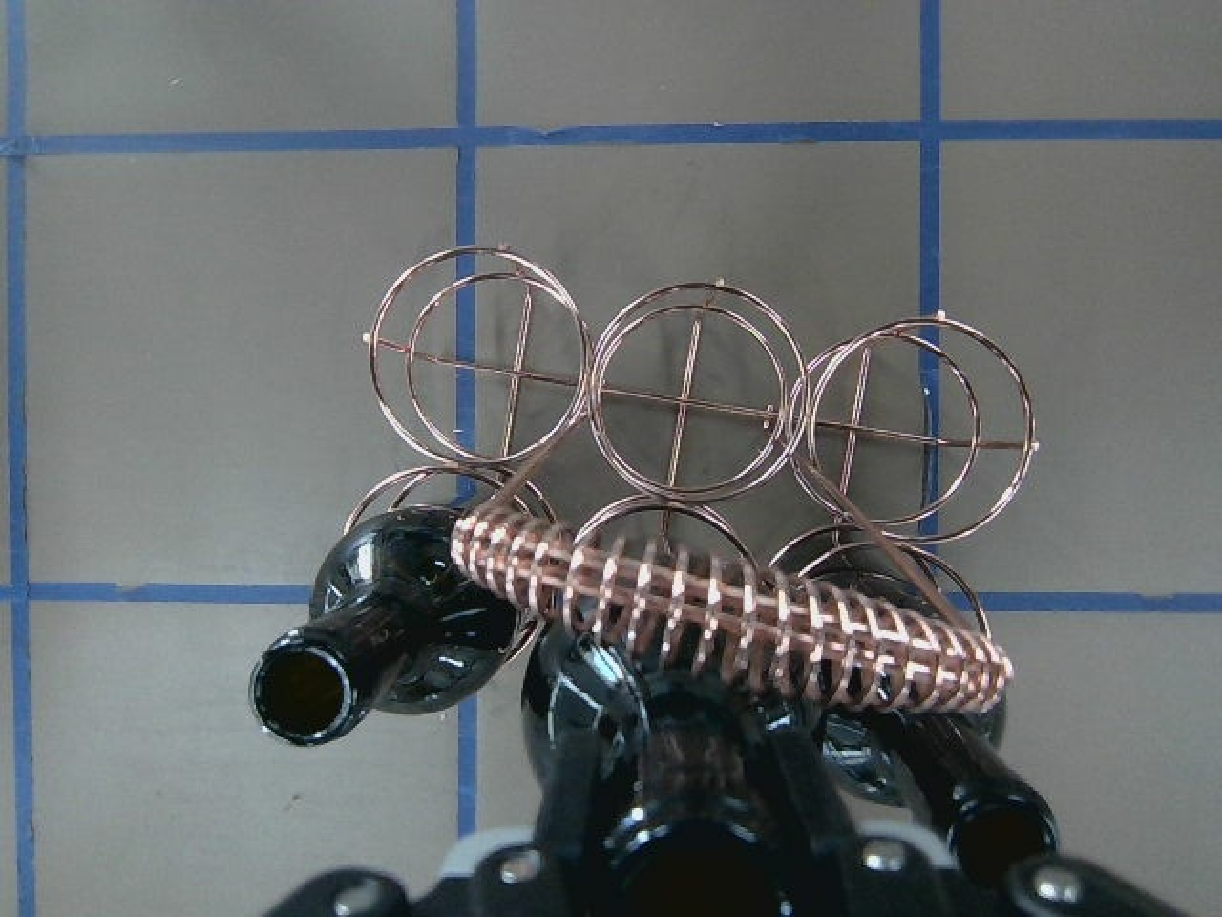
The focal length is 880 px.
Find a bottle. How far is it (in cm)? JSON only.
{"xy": [401, 639], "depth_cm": 24.1}
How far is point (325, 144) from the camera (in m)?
0.459
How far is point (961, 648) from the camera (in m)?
0.142
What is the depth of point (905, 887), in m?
0.105
